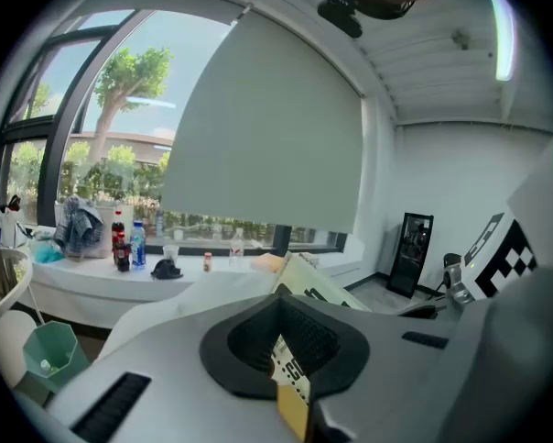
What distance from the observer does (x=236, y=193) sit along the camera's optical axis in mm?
761

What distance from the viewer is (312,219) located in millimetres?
1112

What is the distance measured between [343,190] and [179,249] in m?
1.459

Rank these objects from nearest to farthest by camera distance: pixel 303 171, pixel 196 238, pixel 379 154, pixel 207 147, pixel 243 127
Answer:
pixel 207 147, pixel 243 127, pixel 196 238, pixel 303 171, pixel 379 154

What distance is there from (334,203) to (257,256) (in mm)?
848

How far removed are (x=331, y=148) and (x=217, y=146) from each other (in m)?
0.968

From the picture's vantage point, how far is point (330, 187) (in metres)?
1.180

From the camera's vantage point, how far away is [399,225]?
1724 mm

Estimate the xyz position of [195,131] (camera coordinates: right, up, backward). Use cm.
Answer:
(-41.9, 46.6, -58.6)

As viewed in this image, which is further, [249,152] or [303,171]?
[303,171]

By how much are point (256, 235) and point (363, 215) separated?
1.174m

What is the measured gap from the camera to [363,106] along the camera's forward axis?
53.11 inches

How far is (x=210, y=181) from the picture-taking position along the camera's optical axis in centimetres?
67.5

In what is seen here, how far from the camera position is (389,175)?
159.1cm

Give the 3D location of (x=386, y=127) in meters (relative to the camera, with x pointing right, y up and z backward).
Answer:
(1.582, 1.362, -1.451)

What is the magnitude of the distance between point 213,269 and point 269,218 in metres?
0.453

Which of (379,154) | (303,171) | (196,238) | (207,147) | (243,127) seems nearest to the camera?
(207,147)

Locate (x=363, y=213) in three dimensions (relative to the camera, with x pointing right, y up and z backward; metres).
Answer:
(0.966, 0.096, -1.393)

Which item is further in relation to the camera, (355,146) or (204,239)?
(355,146)

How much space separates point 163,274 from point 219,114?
84.2 cm

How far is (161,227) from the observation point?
0.744 metres

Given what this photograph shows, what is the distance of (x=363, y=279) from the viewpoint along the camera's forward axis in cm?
155.6

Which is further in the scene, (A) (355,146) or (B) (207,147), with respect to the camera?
(A) (355,146)
